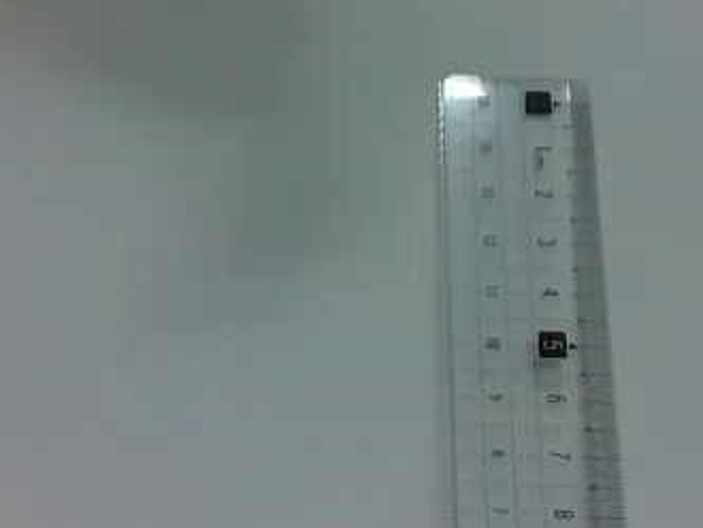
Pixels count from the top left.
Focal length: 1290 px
Query: What's the distance to the spot at (309, 130) from the camera position?
A) 373 millimetres B) 254 millimetres C) 173 millimetres
Result: B
Query: does the ruler at (531, 388) sit further than 100 millimetres away from the lens
A) No B) Yes
Result: B
Query: Could you estimate how far the spot at (612, 294) is from the camera?
A) 426 millimetres B) 146 millimetres C) 85 millimetres D) 249 millimetres
Result: D
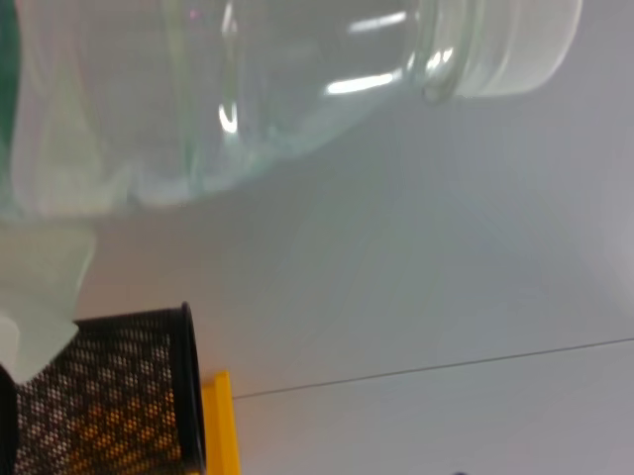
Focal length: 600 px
Query: What's the distance to the bottle at (297, 98) from the camera position?
A) 662 millimetres B) 372 millimetres
Result: B
Query: does the pen holder at (98, 397) sit further than 610 millimetres away from the lens
A) No B) Yes
Result: A
Query: Could you estimate how far the spot at (81, 276) is from the camera?
A) 290 millimetres B) 694 millimetres C) 1074 millimetres D) 448 millimetres
Result: A
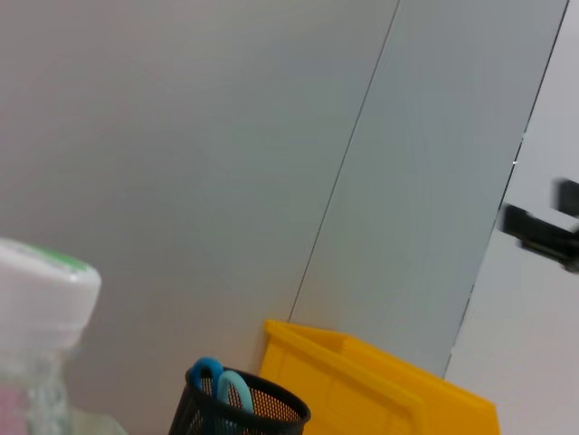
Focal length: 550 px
Query: What's the distance to the trash can at (380, 390) from the camera position?
A) 242 millimetres B) 820 millimetres C) 445 millimetres
Result: C
Query: does the pen holder at (241, 412) sit further than 500 millimetres away from the lens
A) No B) Yes
Result: A
Query: Could you estimate how far the spot at (526, 293) is from the camera?
A) 1592 millimetres B) 3073 millimetres C) 825 millimetres
Result: C
